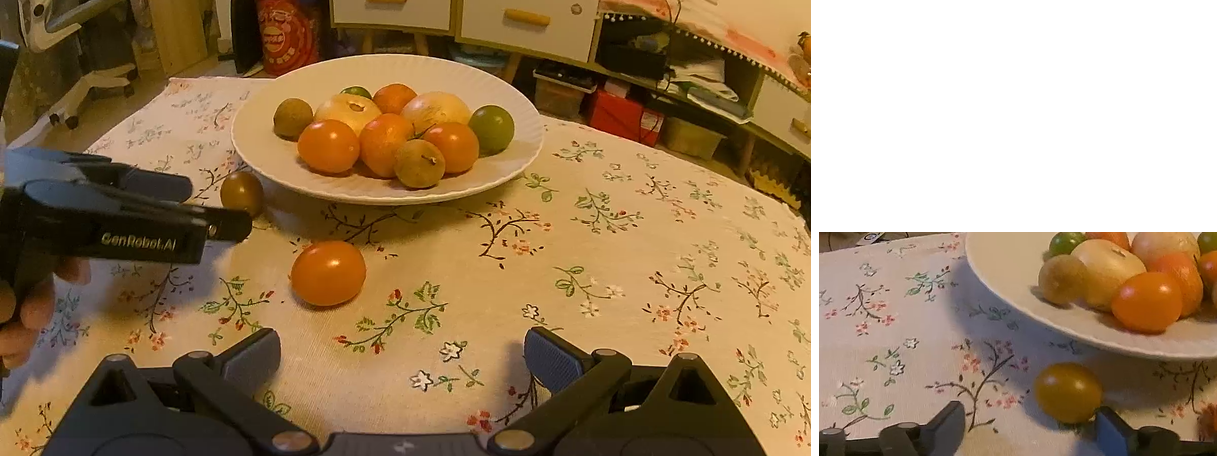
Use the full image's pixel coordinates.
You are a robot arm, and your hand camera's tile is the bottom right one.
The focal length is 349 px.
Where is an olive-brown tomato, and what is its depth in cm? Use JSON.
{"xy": [1068, 392], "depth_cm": 15.3}
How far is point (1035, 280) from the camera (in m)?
0.212
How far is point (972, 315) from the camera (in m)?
0.214
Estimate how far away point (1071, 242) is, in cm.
22.4
